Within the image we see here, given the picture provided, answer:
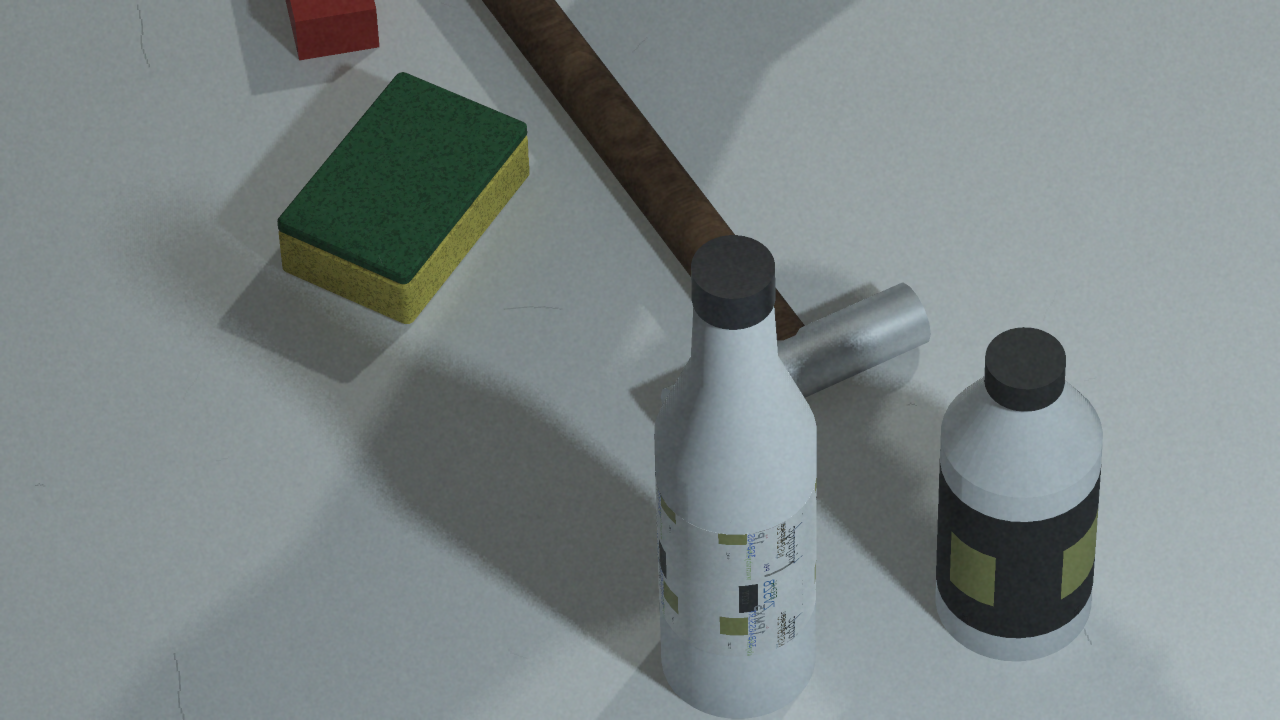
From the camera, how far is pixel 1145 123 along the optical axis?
226.8 centimetres

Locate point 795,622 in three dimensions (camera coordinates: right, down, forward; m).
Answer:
(0.059, 0.099, 2.043)

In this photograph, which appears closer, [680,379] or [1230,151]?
[680,379]

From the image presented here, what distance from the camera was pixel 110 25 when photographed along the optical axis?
2.318 m

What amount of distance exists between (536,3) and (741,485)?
383 mm

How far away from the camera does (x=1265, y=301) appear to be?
7.230ft

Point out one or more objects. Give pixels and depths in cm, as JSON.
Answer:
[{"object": "bottle", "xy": [736, 499], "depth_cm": 197.1}]

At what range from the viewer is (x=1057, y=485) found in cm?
201.2

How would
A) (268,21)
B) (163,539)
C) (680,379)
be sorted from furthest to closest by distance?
(268,21) → (163,539) → (680,379)

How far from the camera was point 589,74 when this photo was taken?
2259 mm

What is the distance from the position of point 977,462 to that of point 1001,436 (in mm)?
15

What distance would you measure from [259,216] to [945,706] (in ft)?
1.237

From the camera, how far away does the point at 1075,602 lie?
6.812 feet

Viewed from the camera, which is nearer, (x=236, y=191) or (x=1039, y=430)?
(x=1039, y=430)

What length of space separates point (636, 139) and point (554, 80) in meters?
0.054

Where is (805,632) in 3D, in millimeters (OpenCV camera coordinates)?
(63, 104, 2057)

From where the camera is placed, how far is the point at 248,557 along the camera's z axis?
213.1 cm

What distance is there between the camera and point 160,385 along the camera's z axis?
2.188 meters
